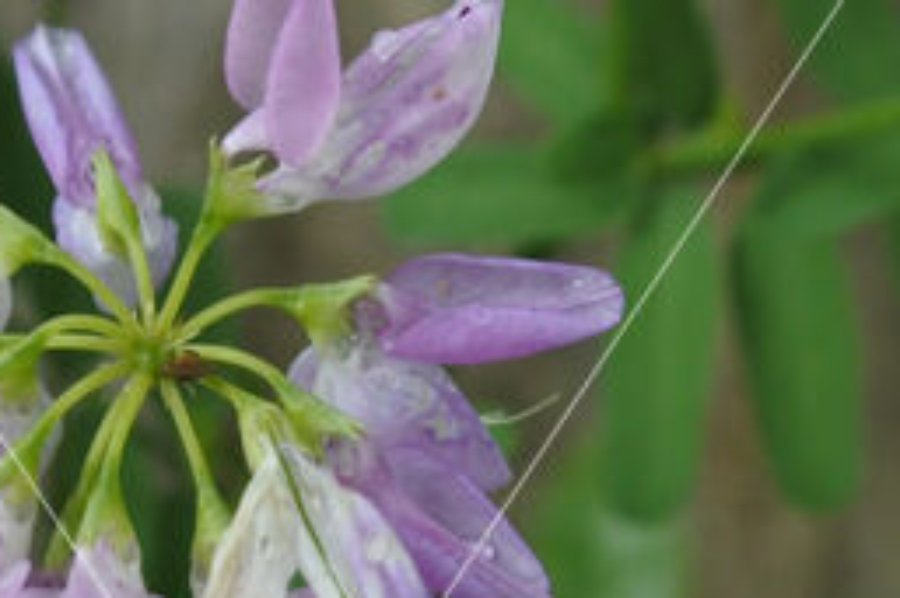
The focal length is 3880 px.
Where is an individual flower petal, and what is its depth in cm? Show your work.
Location: (75, 145)
Edges: (40, 26), (131, 299)
Span in the image = sqrt((131 - 40)^2 + (299 - 26)^2) = 288 px
Real span ≈ 1.0 cm
Distance from the camera = focal length * real span / span in the image = 3880 * 1.0 / 288 = 13.5 cm
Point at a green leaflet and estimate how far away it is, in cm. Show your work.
Location: (660, 358)
Edges: (646, 519), (681, 187)
Span in the image = sqrt((681 - 646)^2 + (519 - 187)^2) = 334 px
Real span ≈ 1.6 cm
Distance from the camera = focal length * real span / span in the image = 3880 * 1.6 / 334 = 18.6 cm
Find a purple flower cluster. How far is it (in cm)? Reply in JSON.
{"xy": [295, 442], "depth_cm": 13.6}
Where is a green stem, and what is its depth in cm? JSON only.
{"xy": [201, 473], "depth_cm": 13.5}
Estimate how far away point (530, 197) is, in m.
0.18
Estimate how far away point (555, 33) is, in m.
0.19
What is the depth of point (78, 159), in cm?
13.6
